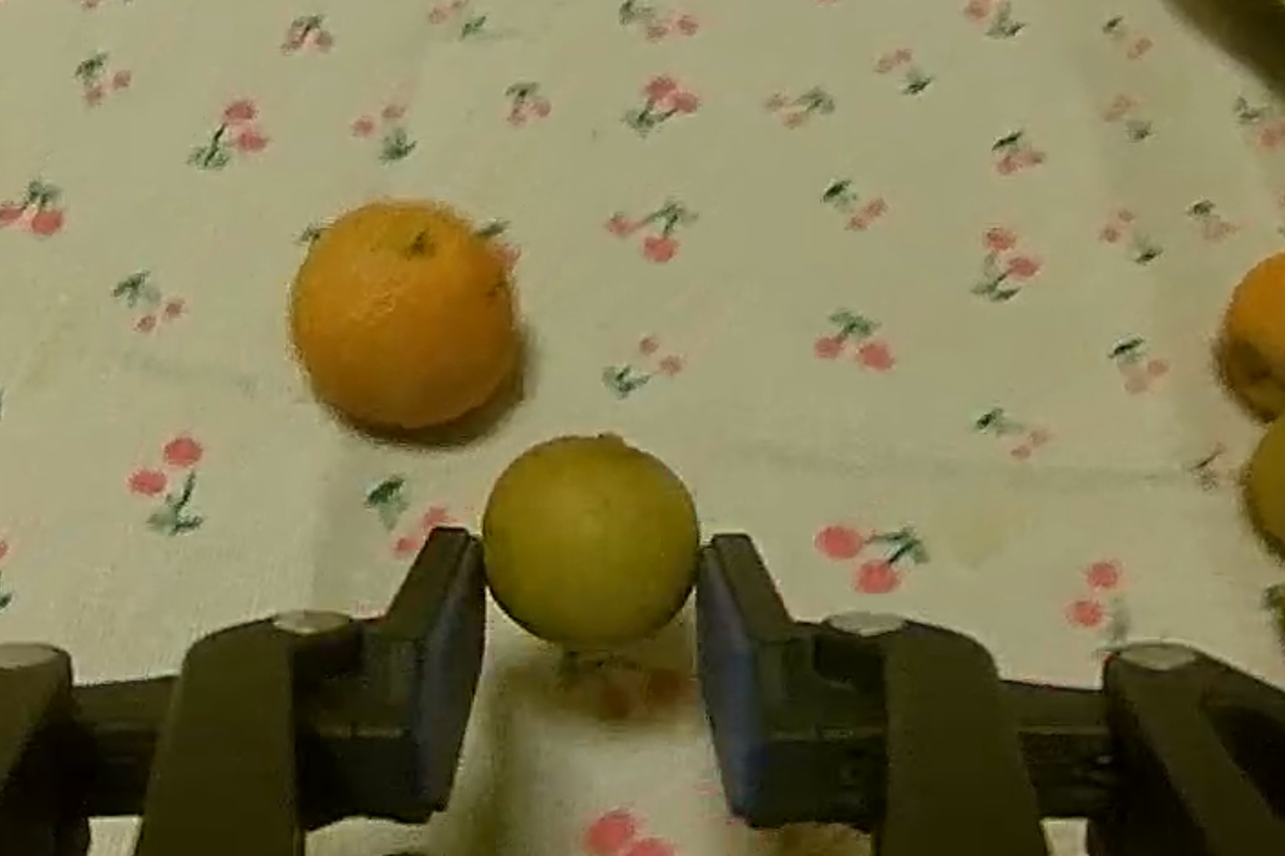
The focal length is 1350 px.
Q1. Can you confirm whether the orange at [404, 315] is wider than 0.02 metres? (Y/N)
A1. Y

Q2. Does the orange at [404, 315] need to be pushed right or left to be horizontally centred in the photo?
A2. right

